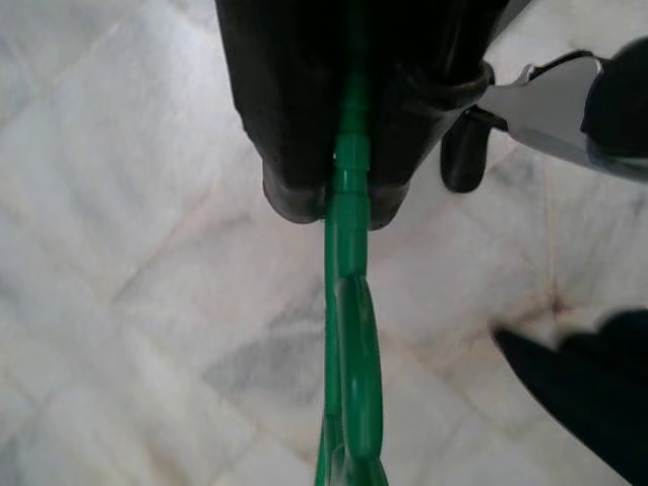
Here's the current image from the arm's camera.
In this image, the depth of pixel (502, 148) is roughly 63.2 centimeters.
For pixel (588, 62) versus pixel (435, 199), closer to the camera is pixel (588, 62).
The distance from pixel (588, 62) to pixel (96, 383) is 76.1 centimeters.
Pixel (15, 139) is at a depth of 60.0 centimeters.
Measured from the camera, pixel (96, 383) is 63.8 centimeters away.
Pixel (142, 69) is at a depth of 59.6 centimeters.
